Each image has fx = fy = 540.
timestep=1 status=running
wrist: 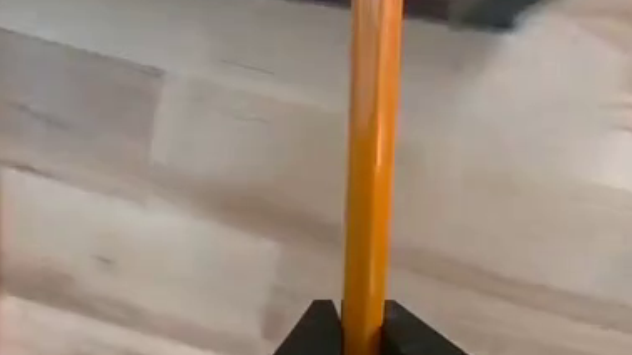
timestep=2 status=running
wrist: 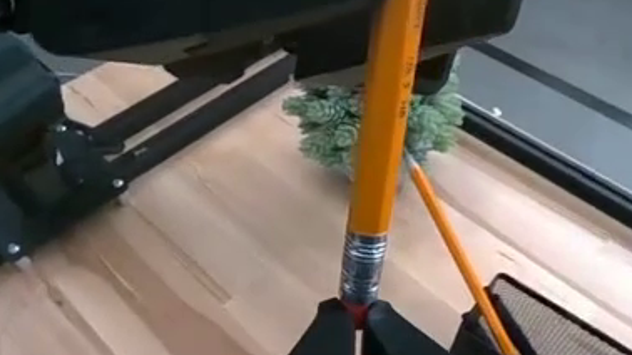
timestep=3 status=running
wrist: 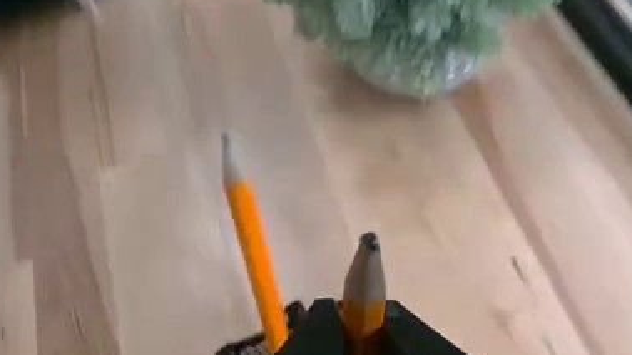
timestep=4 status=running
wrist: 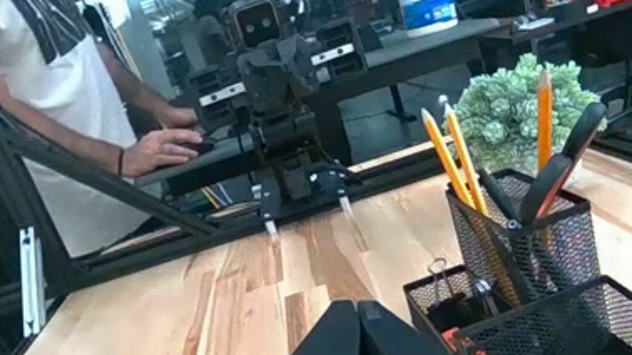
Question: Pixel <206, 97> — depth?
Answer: 22.4 in

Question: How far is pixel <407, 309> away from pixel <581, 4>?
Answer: 101.8 in

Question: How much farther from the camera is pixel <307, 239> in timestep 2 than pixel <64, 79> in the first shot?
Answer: 12.2 in

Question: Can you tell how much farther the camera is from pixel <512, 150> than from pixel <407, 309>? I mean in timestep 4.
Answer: 3.7 in

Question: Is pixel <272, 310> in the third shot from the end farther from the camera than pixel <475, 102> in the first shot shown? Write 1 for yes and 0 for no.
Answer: 1

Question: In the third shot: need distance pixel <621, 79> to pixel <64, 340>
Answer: 13.9 in

